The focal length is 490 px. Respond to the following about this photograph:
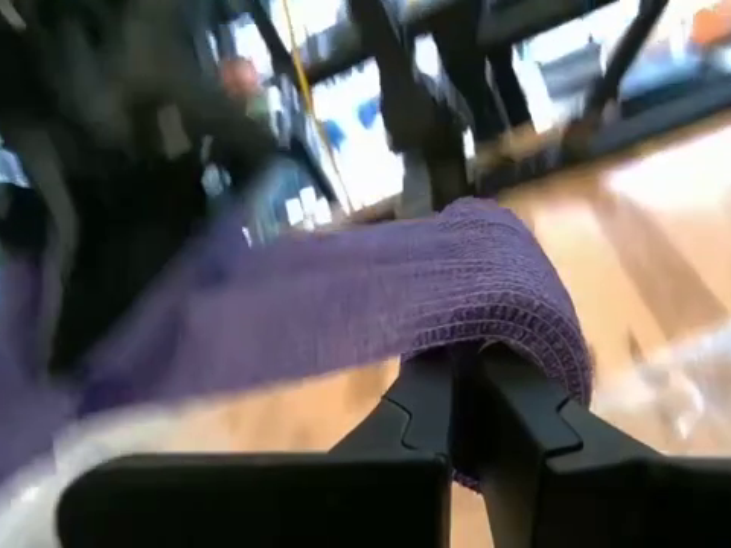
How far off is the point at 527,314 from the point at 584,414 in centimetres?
3.0

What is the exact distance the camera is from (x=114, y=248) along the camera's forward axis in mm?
182

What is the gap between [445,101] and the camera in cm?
55.0

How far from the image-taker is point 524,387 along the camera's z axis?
0.251ft

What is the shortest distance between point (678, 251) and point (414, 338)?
0.375 meters

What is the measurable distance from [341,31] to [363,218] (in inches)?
17.73

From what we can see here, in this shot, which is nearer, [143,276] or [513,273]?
[513,273]

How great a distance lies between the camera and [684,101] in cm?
52.6

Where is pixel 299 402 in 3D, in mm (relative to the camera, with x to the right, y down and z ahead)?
(-61, 120, 465)

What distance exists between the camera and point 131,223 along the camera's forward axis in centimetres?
18.4

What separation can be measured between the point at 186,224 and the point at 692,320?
32.7 centimetres

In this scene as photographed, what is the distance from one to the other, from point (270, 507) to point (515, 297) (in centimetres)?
6.9

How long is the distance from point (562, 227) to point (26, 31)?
0.439 meters

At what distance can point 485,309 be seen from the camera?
0.094 m

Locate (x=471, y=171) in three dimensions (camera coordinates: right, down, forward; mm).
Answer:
(132, -128, 605)

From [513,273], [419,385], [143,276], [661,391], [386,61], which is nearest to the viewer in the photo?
[419,385]

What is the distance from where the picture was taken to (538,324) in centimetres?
9.4

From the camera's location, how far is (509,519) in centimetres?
7.0

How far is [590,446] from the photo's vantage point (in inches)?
2.28

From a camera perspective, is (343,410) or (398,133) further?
(398,133)

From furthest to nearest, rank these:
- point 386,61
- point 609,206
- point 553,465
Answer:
point 386,61
point 609,206
point 553,465

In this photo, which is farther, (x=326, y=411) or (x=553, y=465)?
(x=326, y=411)

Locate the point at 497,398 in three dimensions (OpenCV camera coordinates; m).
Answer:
(0.021, 0.019, 0.075)
